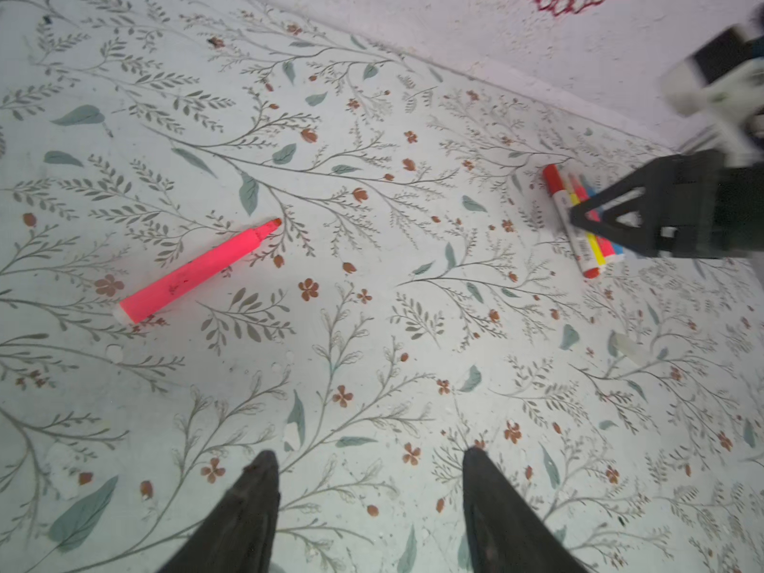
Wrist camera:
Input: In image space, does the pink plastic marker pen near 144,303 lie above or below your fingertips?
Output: above
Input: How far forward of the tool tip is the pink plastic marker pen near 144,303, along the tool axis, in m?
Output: 0.112
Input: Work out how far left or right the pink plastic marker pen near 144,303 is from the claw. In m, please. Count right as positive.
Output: -0.139
